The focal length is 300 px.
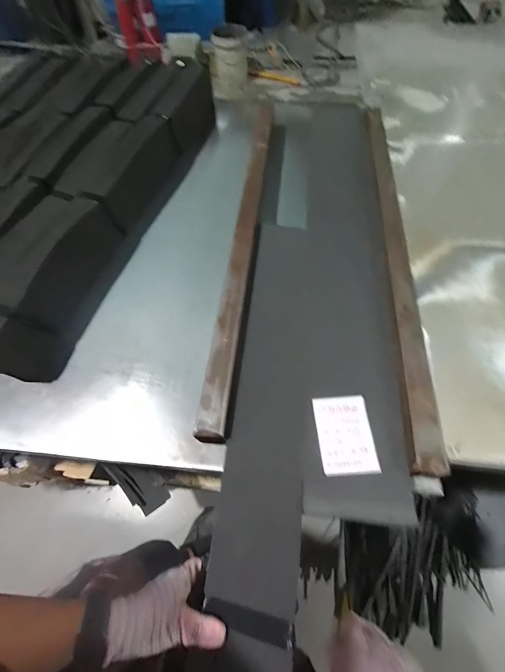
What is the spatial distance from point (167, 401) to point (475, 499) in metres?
1.210

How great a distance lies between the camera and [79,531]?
44.49 inches

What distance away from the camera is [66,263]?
54.4 cm

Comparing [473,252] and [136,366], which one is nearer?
[136,366]

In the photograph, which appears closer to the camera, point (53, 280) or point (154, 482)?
point (53, 280)

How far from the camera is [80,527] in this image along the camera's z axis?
3.728 ft

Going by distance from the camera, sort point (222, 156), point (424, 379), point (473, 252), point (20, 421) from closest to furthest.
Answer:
point (424, 379) < point (20, 421) < point (473, 252) < point (222, 156)

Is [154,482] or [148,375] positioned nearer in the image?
[148,375]

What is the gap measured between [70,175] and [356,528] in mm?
1258

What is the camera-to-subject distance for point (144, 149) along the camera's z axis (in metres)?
0.681

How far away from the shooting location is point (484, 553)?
0.992 meters

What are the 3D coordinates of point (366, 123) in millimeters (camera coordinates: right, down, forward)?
(280, -523, 736)

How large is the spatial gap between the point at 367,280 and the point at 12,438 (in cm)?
67.6

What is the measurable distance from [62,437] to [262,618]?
385 mm

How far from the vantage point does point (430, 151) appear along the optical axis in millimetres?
832

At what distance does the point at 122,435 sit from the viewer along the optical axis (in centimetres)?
49.3

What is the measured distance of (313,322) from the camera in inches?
24.09

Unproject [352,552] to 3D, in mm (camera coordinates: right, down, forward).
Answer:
(321, 696, 962)

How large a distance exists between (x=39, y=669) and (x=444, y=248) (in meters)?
0.887

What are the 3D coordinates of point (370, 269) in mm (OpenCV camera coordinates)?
(226, -127, 573)

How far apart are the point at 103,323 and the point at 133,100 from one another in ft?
2.290

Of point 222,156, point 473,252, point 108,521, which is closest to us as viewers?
point 473,252

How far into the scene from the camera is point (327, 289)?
1.953 ft
